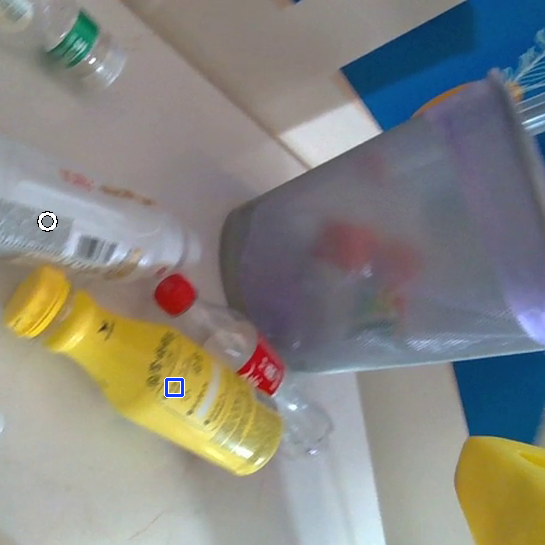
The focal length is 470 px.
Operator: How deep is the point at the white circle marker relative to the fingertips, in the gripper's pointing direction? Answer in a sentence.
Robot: The point at the white circle marker is 17.2 cm ahead.
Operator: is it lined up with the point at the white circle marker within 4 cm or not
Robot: nope
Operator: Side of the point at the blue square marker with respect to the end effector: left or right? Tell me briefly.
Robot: Going by the photo, left.
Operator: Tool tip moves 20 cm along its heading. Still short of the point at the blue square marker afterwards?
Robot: nope
